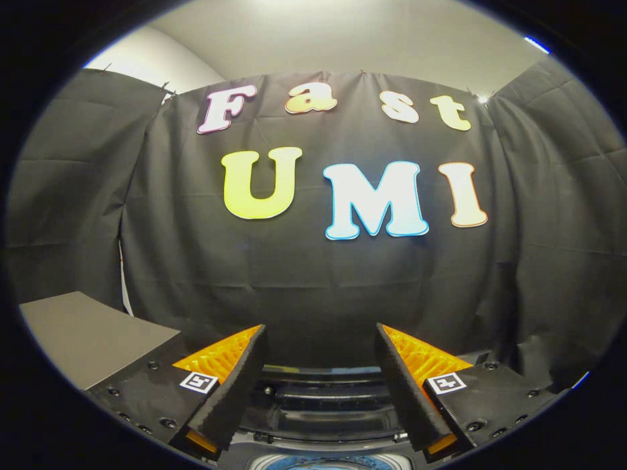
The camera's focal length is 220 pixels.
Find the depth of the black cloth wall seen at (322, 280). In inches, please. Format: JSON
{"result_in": 28.2}
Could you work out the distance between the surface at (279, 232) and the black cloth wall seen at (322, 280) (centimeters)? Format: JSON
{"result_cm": 23.9}
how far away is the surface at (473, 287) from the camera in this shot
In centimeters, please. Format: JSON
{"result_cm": 63.4}
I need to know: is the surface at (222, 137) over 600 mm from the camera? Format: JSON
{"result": true}
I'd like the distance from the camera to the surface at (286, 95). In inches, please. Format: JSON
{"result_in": 31.7}
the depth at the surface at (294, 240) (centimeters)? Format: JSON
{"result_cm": 74.7}
